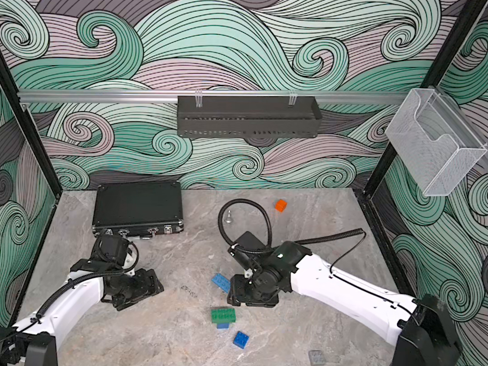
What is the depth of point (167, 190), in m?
1.19
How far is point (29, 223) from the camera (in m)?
1.09
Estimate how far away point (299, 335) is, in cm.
88.6
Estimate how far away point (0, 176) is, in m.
0.93
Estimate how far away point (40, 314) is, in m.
0.48
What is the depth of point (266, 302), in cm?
73.4
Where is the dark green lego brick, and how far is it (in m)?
(218, 316), 0.866 m
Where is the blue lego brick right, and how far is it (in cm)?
(240, 339), 86.1 cm
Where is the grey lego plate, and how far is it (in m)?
(317, 357), 0.831 m
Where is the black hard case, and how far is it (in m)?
(156, 203), 1.091 m
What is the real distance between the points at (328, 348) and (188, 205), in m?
0.64
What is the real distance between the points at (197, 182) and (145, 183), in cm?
19.6
